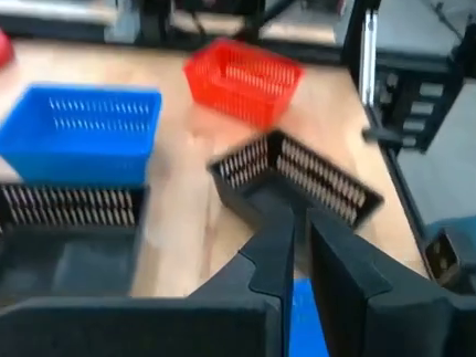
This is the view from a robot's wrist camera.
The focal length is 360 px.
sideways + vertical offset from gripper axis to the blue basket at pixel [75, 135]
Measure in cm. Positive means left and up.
+25, -6
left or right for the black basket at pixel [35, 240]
left
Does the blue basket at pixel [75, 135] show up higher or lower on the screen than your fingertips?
higher
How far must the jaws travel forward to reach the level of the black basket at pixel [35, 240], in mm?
198
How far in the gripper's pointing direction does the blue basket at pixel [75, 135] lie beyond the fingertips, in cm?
33
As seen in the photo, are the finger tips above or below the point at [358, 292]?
above
